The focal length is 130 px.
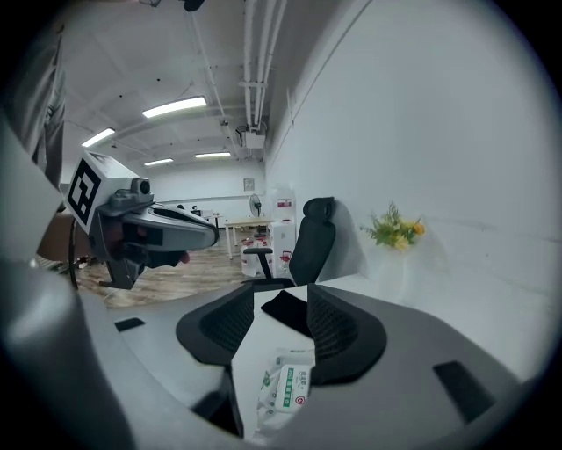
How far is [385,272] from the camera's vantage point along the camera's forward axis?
1.267 feet

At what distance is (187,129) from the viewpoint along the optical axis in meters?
2.955

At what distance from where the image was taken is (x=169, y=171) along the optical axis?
4577mm

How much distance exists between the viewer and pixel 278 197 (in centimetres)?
163.3

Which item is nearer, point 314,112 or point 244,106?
point 314,112

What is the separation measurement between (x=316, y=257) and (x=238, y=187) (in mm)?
5016

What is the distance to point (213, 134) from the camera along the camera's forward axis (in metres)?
3.550

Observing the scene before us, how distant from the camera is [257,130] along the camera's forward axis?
2743 mm

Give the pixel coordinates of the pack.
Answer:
[285,387]

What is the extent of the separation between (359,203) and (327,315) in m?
0.653

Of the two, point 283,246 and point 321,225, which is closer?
point 321,225

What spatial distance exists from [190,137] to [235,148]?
1.570m

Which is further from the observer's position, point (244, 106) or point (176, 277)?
point (244, 106)

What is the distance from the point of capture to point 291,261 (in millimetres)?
1116

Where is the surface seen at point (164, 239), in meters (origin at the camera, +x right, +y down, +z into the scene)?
(-0.116, 0.017, 0.107)

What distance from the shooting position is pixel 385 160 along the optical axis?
0.417 metres

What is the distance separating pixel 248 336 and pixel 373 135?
33.59 inches

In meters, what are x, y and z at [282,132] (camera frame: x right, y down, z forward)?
(0.008, -1.470, 1.931)
